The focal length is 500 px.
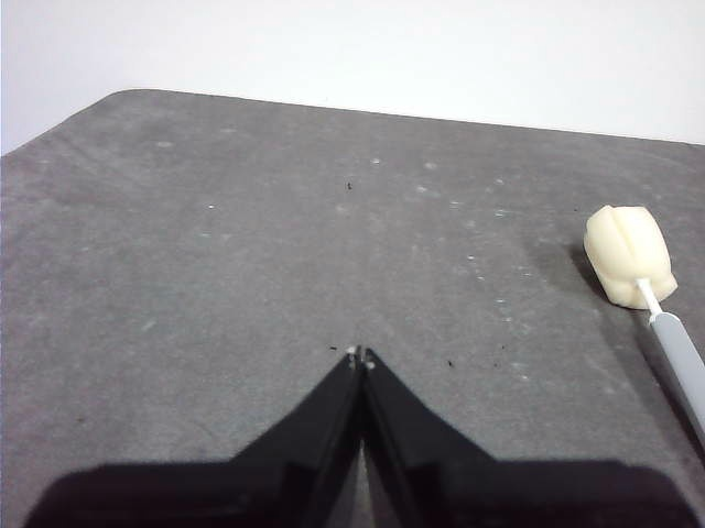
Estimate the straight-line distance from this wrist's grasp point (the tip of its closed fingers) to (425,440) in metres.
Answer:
0.050

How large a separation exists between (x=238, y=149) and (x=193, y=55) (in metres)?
0.221

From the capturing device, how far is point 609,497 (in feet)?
0.172

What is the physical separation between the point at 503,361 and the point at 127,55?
657mm

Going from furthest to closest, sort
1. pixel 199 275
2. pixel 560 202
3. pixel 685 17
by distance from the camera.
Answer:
pixel 685 17
pixel 560 202
pixel 199 275

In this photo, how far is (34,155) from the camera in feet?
1.636

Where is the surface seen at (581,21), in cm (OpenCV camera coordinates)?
(28.8, -32.0, 65.8)

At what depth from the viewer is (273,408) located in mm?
261

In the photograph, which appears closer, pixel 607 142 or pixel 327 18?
pixel 327 18

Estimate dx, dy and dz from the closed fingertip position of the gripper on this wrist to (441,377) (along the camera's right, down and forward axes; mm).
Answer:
(47, 39, 158)

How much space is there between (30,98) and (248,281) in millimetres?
591

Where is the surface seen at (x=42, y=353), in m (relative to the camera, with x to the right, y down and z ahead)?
(-0.176, 0.049, 0.278)

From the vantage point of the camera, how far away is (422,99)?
28.20 inches

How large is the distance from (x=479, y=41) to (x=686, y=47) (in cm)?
28.0

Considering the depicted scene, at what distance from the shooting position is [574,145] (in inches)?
27.09

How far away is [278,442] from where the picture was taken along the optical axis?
8.4cm

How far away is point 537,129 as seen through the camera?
2.415 feet

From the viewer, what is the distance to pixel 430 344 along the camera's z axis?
1.034 ft

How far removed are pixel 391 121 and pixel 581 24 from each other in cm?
27.5

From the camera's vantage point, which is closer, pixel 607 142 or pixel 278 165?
pixel 278 165

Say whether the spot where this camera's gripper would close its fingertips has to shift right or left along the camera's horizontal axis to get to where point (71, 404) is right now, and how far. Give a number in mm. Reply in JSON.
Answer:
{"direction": "left", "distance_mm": 145}

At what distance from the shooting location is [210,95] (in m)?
0.721

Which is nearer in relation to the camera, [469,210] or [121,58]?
[469,210]

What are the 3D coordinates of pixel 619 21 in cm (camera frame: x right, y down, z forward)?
(33.9, -32.0, 65.7)

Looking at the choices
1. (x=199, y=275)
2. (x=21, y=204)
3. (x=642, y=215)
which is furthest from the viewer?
(x=21, y=204)

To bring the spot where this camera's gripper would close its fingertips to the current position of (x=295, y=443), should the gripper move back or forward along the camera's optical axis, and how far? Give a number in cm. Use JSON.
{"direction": "back", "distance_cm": 4.9}

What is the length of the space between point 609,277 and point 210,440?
0.975 ft
